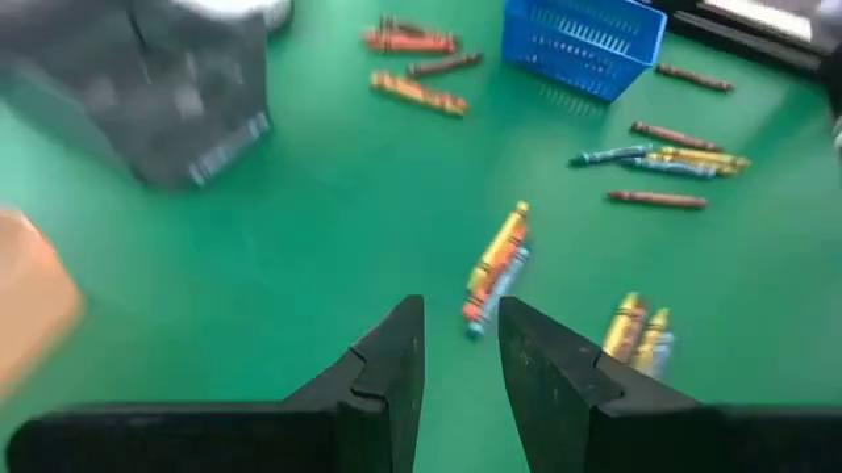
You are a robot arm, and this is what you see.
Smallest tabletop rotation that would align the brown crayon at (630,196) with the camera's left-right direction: 1 deg
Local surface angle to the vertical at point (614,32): 16 deg
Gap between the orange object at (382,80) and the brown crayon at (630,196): 0.146 metres
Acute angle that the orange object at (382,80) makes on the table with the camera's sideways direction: 23 deg
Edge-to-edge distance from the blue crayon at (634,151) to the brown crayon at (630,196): 0.035 metres
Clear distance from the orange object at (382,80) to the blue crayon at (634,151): 0.104 metres
